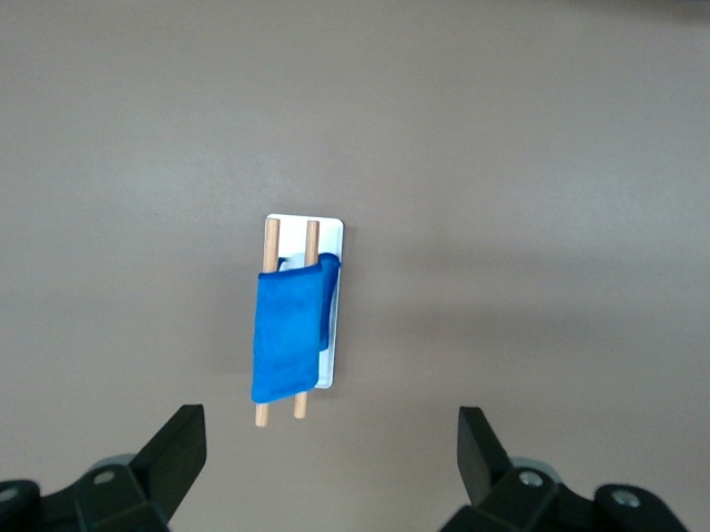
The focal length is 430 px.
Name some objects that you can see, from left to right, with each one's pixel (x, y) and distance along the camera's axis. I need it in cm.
wooden stick: [272, 234]; 46.7 cm
white plastic tray: [292, 242]; 59.5 cm
blue cloth: [293, 307]; 49.0 cm
wooden stick: [313, 226]; 49.8 cm

